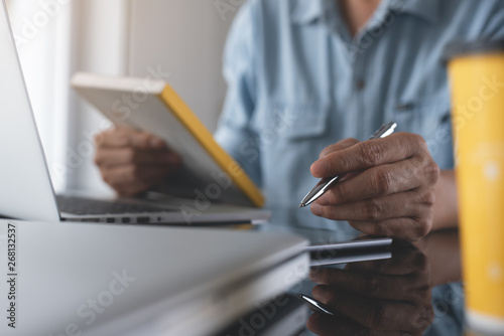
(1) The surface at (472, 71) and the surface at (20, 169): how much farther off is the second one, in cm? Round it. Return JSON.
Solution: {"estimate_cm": 20}
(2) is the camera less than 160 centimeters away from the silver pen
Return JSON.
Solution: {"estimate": true}
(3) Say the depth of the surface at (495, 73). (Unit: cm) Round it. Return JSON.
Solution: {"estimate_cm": 47}
